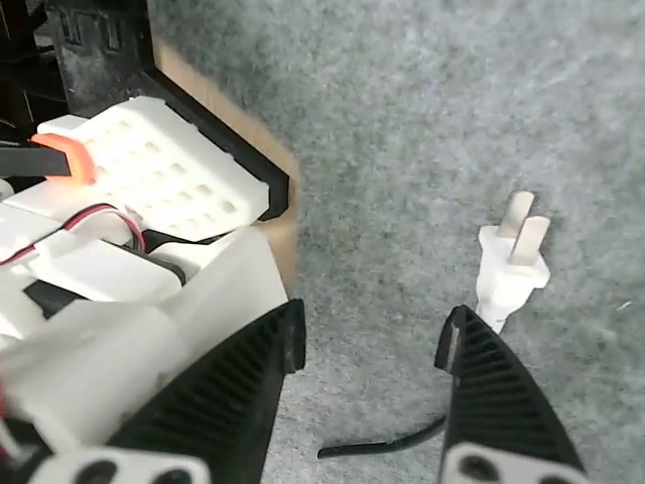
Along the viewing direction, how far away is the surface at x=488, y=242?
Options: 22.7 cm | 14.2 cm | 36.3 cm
14.2 cm
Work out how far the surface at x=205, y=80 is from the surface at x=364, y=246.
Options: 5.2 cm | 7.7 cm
7.7 cm
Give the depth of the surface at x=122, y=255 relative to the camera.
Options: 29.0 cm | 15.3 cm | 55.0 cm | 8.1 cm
15.3 cm
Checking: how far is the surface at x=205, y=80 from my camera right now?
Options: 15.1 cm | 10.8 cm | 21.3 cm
15.1 cm
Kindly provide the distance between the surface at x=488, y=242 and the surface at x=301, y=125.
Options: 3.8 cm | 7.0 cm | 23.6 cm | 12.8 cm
7.0 cm
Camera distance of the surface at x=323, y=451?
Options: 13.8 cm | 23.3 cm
23.3 cm
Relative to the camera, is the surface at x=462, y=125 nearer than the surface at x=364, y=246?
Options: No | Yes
Yes
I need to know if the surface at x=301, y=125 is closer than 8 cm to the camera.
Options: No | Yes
No
